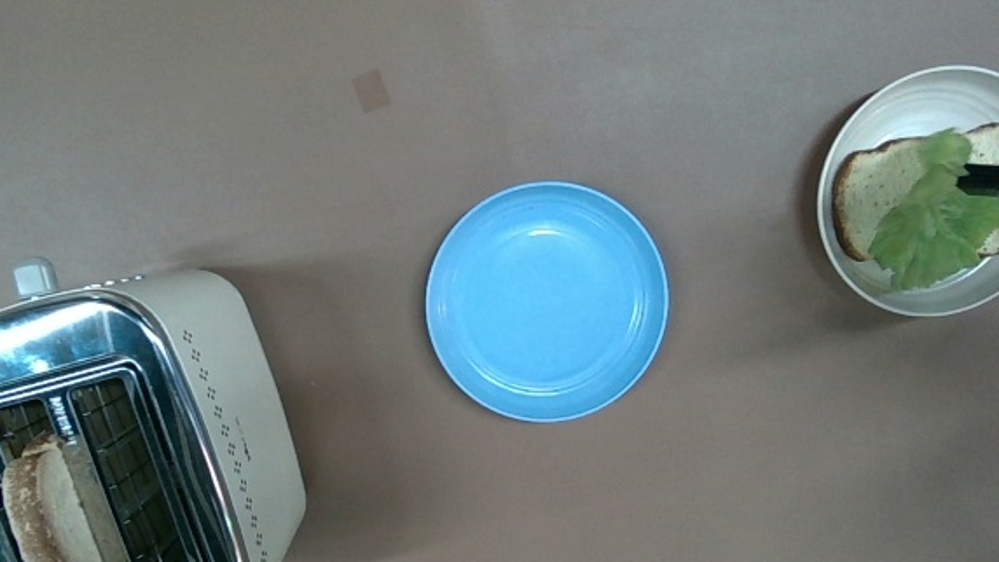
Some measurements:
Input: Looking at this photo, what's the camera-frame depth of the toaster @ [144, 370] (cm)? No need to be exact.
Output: 40 cm
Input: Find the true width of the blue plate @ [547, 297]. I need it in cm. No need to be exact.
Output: 20 cm
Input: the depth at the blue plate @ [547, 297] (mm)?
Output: 567 mm
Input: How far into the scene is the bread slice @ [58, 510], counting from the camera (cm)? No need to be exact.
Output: 39 cm
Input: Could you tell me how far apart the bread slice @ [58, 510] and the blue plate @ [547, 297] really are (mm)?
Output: 380 mm
